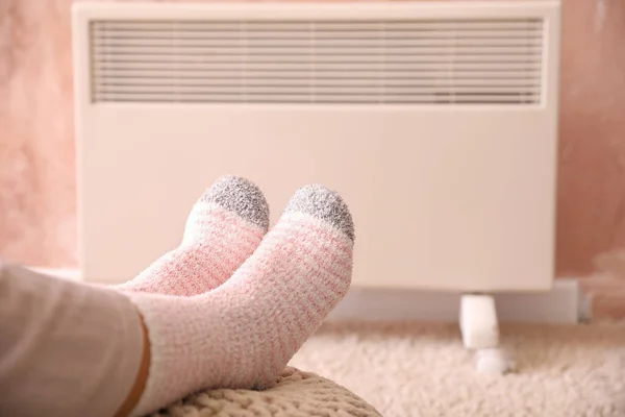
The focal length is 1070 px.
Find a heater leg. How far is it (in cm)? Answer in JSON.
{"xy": [482, 333], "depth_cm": 157.1}
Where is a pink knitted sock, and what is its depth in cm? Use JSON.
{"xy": [209, 241], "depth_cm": 113.9}
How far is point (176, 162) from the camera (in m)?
1.633
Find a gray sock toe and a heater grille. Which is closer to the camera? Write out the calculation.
Gray sock toe: at (323, 206), depth ≈ 113.5 cm
Heater grille: at (318, 63), depth ≈ 160.5 cm
Depths: 113.5 < 160.5
Closer: gray sock toe
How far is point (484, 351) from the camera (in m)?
1.569
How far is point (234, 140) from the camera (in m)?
1.623
